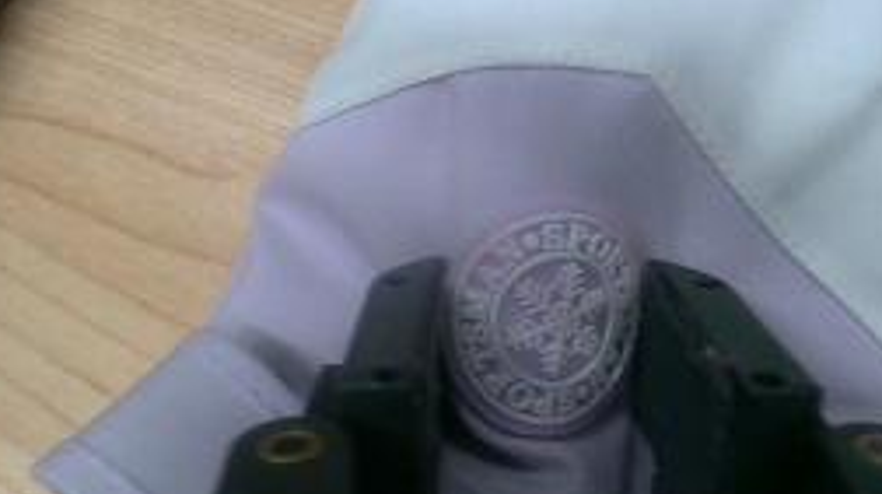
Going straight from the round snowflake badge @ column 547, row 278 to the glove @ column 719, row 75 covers 3.2 cm.
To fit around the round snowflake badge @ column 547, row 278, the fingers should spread 2.2 cm.
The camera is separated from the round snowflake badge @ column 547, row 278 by 9.2 cm.
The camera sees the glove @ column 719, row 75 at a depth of 9.1 cm.
